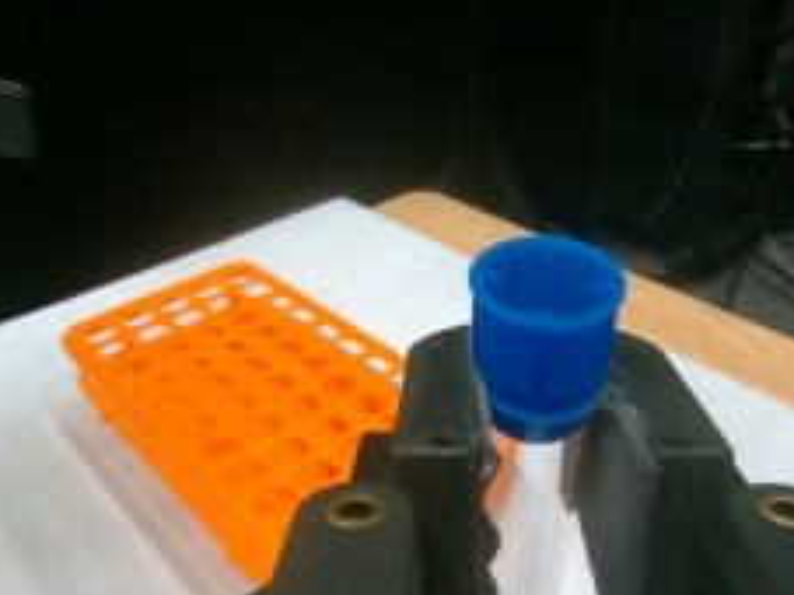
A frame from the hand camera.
max dimension of the blue cap @ [543, 278]: 2 cm
range to the blue cap @ [543, 278]: 7 cm
